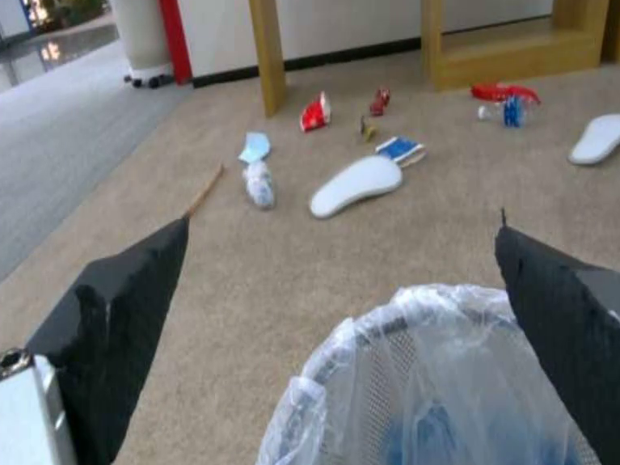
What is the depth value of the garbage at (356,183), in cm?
around 96.2 cm
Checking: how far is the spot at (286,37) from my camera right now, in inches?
around 81.2 in
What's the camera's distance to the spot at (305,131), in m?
around 1.388 m
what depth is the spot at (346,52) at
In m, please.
around 2.045 m
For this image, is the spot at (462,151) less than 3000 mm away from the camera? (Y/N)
Y
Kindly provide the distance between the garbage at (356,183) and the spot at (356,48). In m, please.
around 1.246 m
